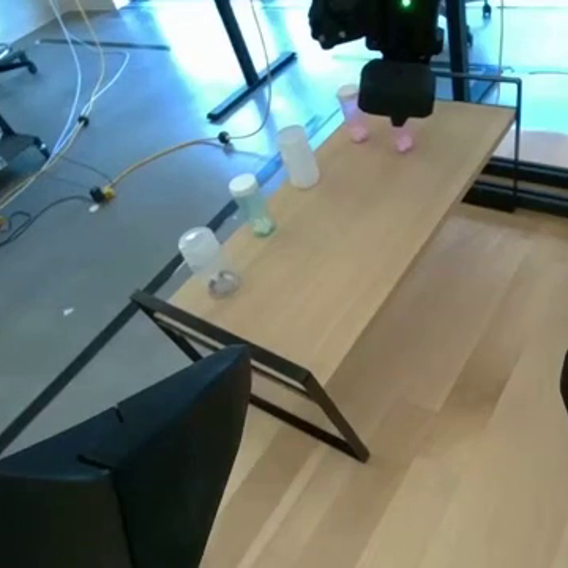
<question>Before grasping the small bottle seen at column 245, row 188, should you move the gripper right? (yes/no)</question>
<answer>No</answer>
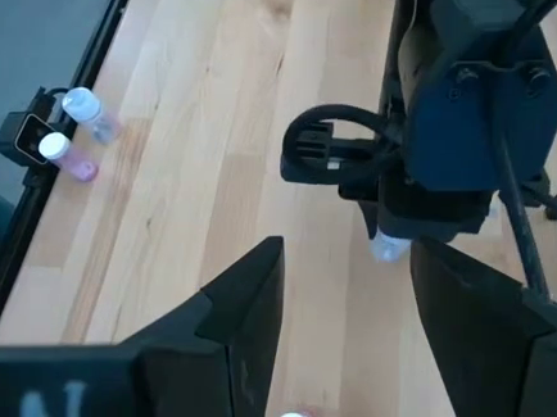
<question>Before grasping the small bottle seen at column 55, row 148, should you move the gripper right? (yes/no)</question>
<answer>No</answer>
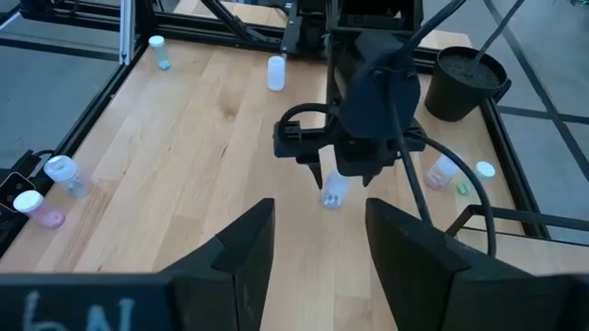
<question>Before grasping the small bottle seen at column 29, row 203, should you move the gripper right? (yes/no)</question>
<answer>No</answer>
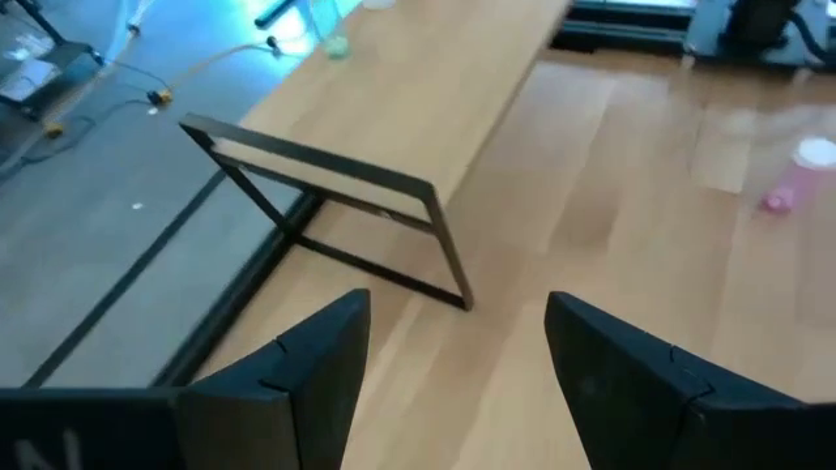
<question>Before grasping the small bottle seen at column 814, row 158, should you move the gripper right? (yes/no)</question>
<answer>Yes</answer>
